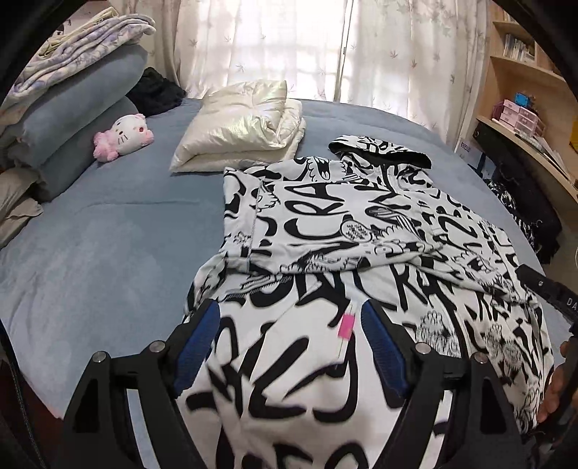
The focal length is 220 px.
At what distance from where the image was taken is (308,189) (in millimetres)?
419

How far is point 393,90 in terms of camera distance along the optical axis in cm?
99.5

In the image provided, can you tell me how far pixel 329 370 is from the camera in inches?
7.52

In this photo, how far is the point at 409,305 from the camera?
250 mm

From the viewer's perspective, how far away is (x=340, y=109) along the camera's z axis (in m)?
0.965

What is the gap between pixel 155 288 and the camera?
0.253m

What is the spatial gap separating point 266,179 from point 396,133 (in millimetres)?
712

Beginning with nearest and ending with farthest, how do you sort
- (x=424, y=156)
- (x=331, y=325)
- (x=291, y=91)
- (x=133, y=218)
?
(x=331, y=325) < (x=133, y=218) < (x=424, y=156) < (x=291, y=91)

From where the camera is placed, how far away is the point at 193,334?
7.8 centimetres

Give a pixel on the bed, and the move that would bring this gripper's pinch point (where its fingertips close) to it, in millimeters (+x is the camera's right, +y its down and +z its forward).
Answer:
(108, 231), offset (-332, -60, 184)

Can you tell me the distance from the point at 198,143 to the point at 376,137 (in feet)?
2.049

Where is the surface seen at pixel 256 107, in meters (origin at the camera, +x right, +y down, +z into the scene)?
(-0.073, -0.318, 0.442)

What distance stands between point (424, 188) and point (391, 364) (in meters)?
0.547

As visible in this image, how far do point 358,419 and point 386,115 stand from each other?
1313 mm

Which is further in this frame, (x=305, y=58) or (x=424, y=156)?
(x=305, y=58)

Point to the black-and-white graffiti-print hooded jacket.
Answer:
(343, 224)

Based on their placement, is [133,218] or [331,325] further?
[133,218]

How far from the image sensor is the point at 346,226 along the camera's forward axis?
345 mm

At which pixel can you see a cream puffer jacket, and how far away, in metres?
(242, 126), 0.408 metres

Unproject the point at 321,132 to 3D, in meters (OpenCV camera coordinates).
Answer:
(0.111, -0.371, 0.666)

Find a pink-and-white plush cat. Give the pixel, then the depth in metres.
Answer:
(125,135), 0.512 metres
